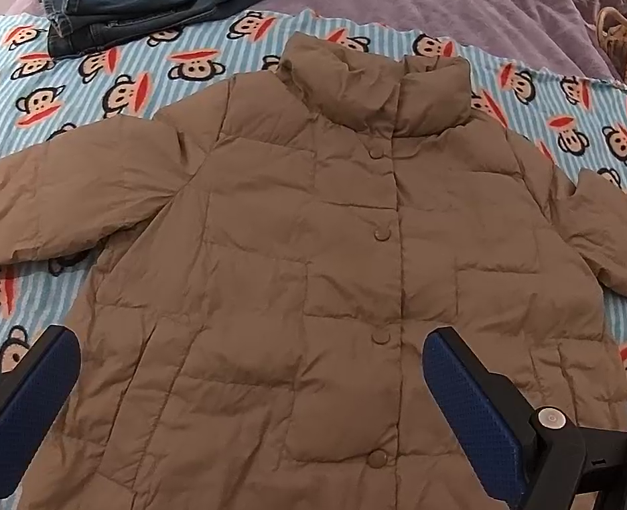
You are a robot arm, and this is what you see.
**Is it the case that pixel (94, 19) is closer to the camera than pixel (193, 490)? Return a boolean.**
false

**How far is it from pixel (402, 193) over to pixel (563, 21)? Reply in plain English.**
The actual distance between pixel (402, 193) and pixel (563, 21) is close to 24.1 in.

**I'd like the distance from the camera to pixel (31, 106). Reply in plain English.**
From where the picture was taken, pixel (31, 106) is about 17.5 in away.

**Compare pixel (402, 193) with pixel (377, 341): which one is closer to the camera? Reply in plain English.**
In this photo, of pixel (402, 193) and pixel (377, 341), the one closer to the camera is pixel (377, 341).

